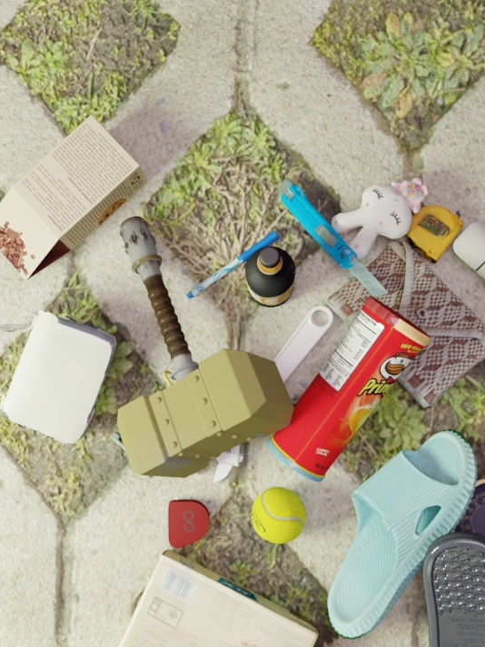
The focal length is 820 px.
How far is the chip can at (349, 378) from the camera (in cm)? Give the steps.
Opposite edges: (402, 316), (290, 466)
True size across the line of sight ≈ 22.1 cm
Size in the image = √((402 - 290)² + (466 - 316)²) = 187 px
Distance = focal length · true size / size in the image = 820 · 22.1 / 187 = 96.9 cm
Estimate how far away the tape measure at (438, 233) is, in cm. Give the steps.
Opposite edges: (453, 212), (419, 251)
True size across the line of sight ≈ 6.5 cm
Size in the image = √((453 - 419)² + (251 - 212)²) = 52 px
Distance = focal length · true size / size in the image = 820 · 6.5 / 52 = 102.5 cm
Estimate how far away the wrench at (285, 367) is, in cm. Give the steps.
Opposite edges: (328, 306), (213, 481)
True size across the line of sight ≈ 26.4 cm
Size in the image = √((328 - 213)² + (481 - 306)²) = 209 px
Distance = focal length · true size / size in the image = 820 · 26.4 / 209 = 103.6 cm
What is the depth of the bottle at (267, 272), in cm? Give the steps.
Opposite edges: (272, 244), (272, 307)
True size across the line of sight ≈ 7.4 cm
Size in the image = 307 - 244 = 63 px
Distance = focal length · true size / size in the image = 820 · 7.4 / 63 = 96.3 cm
